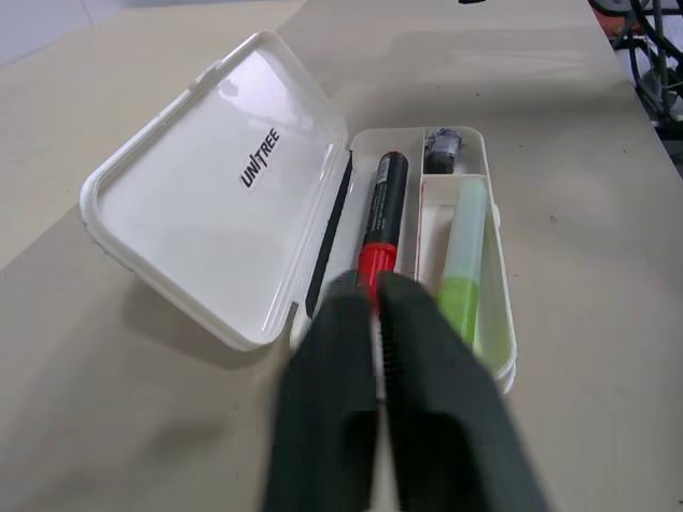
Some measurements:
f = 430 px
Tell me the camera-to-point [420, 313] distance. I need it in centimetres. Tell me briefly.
I'd say 7.3 centimetres.

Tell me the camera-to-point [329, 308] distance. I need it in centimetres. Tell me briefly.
I'd say 7.7 centimetres.

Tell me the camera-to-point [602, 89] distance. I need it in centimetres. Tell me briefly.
I'd say 33.6 centimetres.

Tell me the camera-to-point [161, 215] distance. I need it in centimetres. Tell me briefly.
I'd say 15.0 centimetres.

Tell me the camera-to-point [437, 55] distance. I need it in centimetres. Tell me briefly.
I'd say 42.0 centimetres.

